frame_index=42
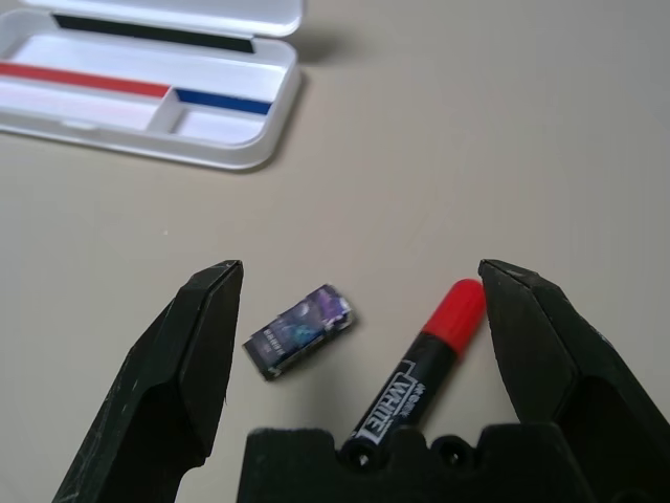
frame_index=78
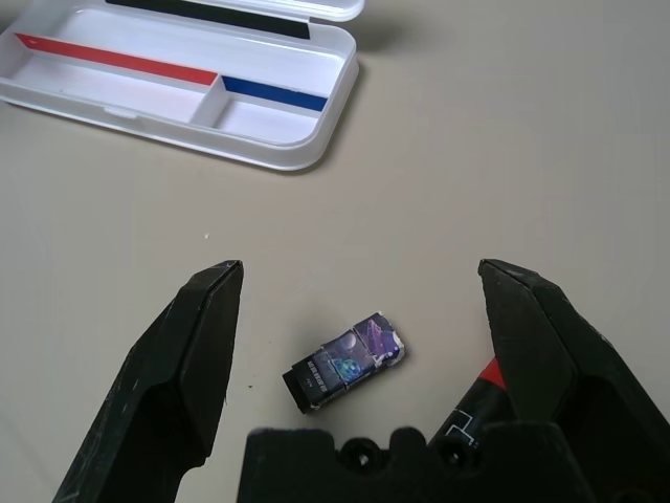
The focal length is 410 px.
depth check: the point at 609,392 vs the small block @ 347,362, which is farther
The small block @ 347,362.

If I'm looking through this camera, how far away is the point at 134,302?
171 mm.

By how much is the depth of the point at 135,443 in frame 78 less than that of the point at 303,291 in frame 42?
111 mm.

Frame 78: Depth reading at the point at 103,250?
182 mm.

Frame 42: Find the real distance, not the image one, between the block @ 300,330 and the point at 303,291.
27 mm.

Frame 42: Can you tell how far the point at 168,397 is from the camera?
76 mm.

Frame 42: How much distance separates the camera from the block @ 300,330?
155 mm.

